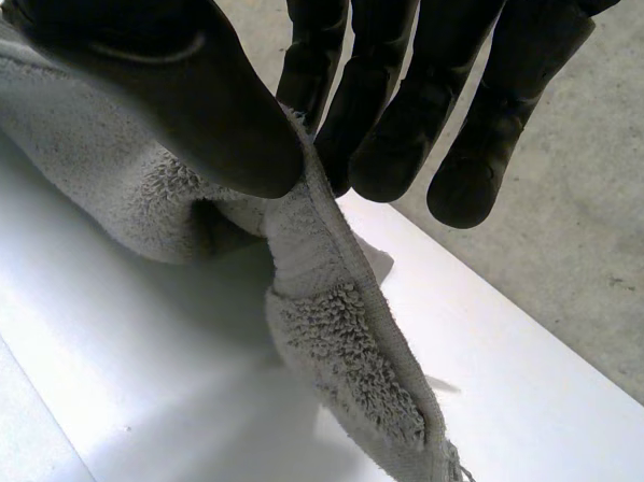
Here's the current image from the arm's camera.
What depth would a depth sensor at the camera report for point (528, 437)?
approx. 378 mm
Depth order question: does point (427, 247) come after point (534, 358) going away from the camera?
yes
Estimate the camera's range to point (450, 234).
approx. 635 mm
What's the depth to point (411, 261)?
approx. 558 mm
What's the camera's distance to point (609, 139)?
approx. 511 mm
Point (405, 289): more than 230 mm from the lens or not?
yes
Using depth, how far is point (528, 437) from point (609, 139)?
approx. 370 mm
